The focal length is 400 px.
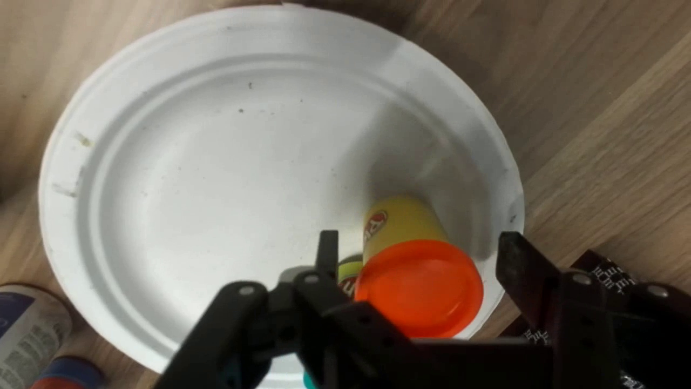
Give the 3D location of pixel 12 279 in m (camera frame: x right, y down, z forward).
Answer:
(-0.180, 0.044, 0.212)

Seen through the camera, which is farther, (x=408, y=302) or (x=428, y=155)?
(x=428, y=155)

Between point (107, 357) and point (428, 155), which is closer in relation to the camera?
point (428, 155)

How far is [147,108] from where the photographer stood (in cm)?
15.4

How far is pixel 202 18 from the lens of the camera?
0.445ft

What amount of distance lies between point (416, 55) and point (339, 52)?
2.8cm

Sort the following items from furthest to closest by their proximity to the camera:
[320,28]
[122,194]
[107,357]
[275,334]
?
[107,357], [122,194], [320,28], [275,334]

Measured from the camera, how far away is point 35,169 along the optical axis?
0.595 ft

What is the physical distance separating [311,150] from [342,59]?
0.154ft

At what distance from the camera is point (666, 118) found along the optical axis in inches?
7.11

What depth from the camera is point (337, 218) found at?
199 millimetres

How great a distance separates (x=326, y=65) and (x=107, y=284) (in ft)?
0.488

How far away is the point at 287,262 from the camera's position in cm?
21.1

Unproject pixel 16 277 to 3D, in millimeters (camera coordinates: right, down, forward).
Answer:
(-177, 43, 212)

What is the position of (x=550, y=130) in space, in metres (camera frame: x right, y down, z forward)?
(0.093, -0.030, 0.181)

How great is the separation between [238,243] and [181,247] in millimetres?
28

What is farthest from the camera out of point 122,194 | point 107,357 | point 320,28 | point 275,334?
point 107,357

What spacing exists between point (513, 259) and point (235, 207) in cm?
12.5

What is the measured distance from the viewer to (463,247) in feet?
0.652

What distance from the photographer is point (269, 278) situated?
0.215 m

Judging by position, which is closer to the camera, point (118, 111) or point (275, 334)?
point (275, 334)

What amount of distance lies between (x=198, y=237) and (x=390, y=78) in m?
0.122

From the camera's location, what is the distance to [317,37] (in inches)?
5.52
